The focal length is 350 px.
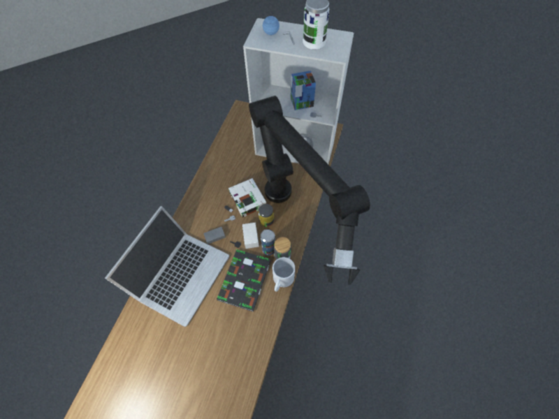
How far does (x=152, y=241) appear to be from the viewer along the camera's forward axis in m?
1.308

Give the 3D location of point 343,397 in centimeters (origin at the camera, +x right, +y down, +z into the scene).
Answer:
(31.7, 93.1, 176.1)

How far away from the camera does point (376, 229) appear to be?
222.1cm

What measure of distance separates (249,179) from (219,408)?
87.3 cm

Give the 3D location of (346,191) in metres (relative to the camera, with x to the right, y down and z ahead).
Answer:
(0.209, -0.056, 1.110)

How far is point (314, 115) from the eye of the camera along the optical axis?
1396 millimetres

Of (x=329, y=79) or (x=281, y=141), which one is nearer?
(x=281, y=141)

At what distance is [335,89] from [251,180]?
0.513 metres

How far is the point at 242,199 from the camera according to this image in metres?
1.499

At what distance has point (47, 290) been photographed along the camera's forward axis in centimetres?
204.9

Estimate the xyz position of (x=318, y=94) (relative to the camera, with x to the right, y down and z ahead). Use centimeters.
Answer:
(16.2, -47.2, 145.8)

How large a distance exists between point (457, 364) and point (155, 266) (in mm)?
1581

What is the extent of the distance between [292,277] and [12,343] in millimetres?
1667

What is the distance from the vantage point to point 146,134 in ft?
8.639

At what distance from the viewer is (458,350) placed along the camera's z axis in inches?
73.35

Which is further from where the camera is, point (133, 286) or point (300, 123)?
point (300, 123)

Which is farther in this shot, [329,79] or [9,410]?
[9,410]

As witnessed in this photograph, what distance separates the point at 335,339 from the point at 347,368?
0.500 feet

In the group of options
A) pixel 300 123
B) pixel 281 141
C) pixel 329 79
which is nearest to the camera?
pixel 281 141

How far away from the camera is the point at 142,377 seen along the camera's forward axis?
120.0cm

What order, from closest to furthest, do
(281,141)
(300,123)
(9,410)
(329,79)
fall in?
(281,141), (329,79), (300,123), (9,410)

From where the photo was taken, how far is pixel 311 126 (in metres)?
1.636

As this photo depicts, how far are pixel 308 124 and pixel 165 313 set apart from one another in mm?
1007
